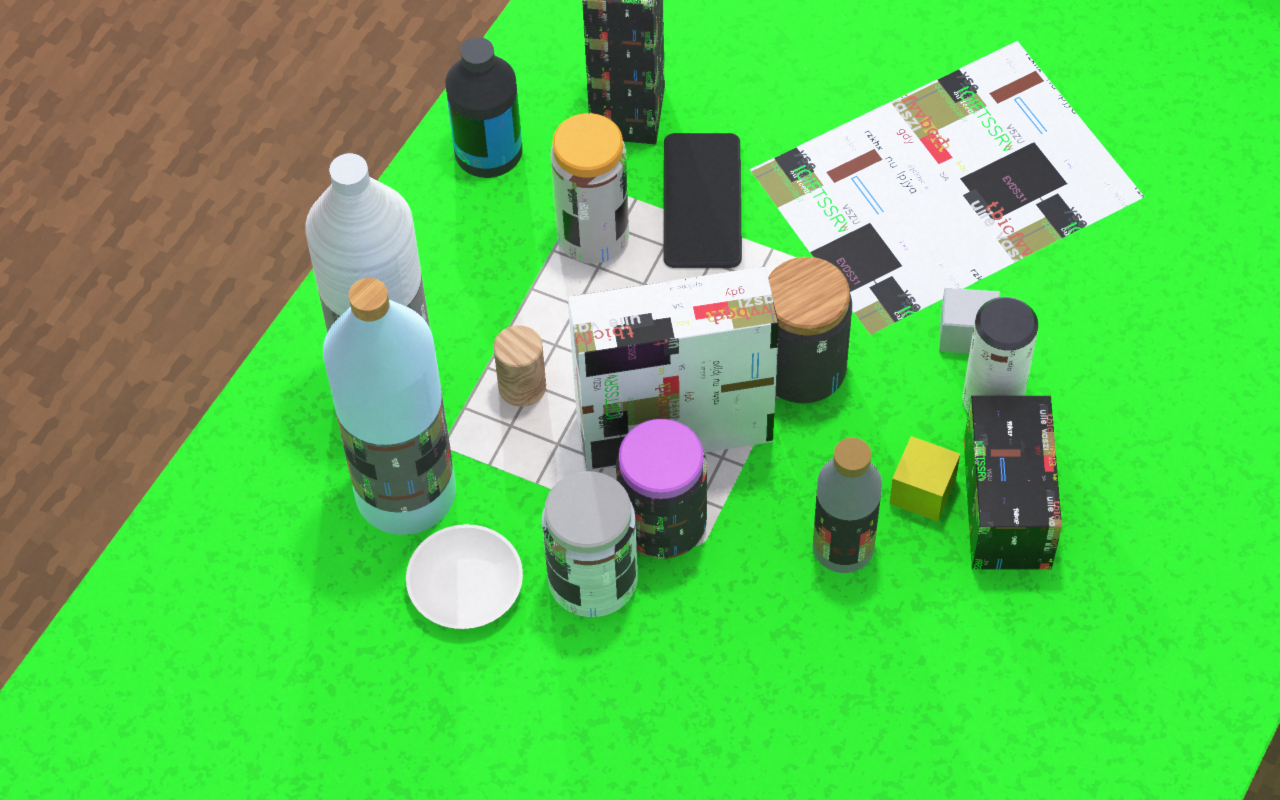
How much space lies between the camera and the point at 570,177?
7.759ft

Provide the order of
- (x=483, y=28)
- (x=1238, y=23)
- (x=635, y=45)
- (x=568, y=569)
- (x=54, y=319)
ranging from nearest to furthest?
1. (x=568, y=569)
2. (x=635, y=45)
3. (x=1238, y=23)
4. (x=54, y=319)
5. (x=483, y=28)

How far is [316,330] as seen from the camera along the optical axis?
2.446m

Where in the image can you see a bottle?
(484, 111)

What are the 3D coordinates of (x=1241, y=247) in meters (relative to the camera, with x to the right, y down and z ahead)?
(0.546, -0.139, 2.474)

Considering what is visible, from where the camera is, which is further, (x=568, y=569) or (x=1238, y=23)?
(x=1238, y=23)

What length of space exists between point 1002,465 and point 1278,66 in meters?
0.567

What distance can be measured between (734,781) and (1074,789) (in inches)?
10.84

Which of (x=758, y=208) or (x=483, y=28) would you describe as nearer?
(x=758, y=208)

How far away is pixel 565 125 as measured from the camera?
2.372m

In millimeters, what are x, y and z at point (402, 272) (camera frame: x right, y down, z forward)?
(-195, -104, 2232)

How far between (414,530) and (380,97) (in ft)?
3.759

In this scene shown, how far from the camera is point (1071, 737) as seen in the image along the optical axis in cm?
223.1

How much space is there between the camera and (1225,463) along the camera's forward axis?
7.741 feet

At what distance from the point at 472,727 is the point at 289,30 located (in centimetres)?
141.9

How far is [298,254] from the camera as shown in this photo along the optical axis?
10.654 ft

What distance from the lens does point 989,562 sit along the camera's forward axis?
7.543 feet

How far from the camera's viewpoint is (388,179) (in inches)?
99.61
